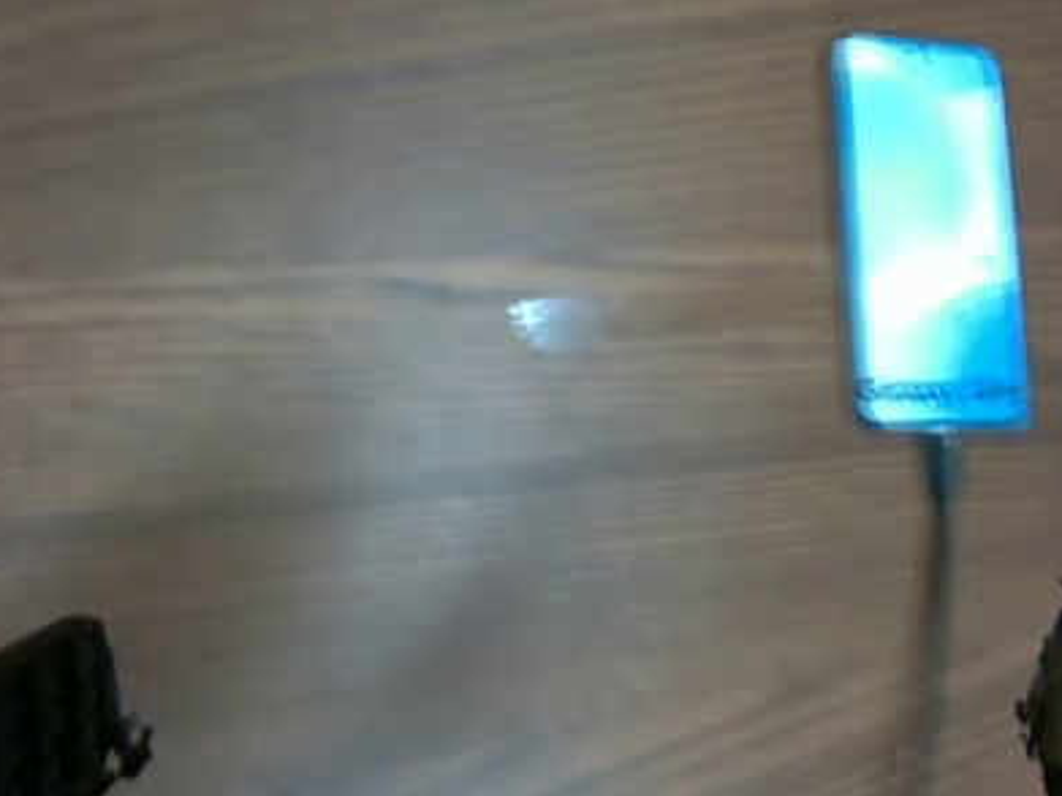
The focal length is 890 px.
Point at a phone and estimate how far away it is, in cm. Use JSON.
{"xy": [919, 91], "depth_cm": 35.6}
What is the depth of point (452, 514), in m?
0.297
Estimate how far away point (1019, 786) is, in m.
0.337
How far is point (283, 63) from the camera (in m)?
0.303
